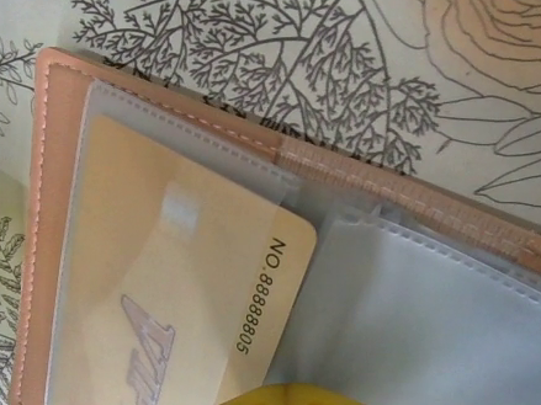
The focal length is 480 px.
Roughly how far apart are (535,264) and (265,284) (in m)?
0.048

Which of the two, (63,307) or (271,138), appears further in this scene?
(63,307)

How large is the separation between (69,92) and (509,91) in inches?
3.56

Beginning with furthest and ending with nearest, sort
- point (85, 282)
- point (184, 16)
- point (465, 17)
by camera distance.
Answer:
point (85, 282), point (184, 16), point (465, 17)

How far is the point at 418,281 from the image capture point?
3.29 inches

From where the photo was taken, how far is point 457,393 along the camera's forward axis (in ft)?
0.278

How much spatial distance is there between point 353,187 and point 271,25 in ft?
0.109

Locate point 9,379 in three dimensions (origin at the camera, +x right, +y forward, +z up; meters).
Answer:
(-0.079, 0.144, -0.054)

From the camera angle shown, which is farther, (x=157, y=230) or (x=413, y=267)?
(x=157, y=230)

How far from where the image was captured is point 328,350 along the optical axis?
93mm

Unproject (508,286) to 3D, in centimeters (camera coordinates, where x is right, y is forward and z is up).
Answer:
(3.9, 7.8, -1.4)

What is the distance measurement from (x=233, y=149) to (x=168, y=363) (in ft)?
0.176

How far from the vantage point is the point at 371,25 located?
0.082 metres

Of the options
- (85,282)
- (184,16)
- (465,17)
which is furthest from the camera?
(85,282)

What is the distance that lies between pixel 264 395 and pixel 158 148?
0.054 meters

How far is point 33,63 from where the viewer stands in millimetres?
115

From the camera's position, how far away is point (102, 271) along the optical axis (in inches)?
4.57

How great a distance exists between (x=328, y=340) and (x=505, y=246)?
3.7 cm

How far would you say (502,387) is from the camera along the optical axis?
0.081m

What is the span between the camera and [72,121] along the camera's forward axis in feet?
0.366

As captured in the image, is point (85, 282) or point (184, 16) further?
point (85, 282)

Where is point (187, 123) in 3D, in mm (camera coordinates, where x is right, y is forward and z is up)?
(-17, 98, 16)

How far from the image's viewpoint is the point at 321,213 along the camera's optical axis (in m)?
0.089
